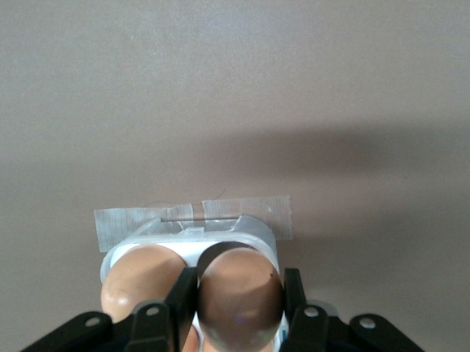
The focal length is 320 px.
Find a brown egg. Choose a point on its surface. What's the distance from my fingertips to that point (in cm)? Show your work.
Where the fingertips would meet: pixel (241, 285), depth ~ 16.4 cm
Brown egg: pixel (239, 306), depth ~ 13.1 cm
Ahead = object depth - fingertip depth = 13.1 - 16.4 = -3.3 cm
Right of the fingertips ~ 0.1 cm
Down from the fingertips ~ -0.3 cm
Straight-line distance = sqrt(ahead**2 + right**2 + down**2) = sqrt((-3.3)**2 + 0.1**2 + (-0.3)**2) = 3.3 cm
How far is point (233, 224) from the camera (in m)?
0.202
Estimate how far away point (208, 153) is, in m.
0.199
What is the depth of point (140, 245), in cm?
17.8
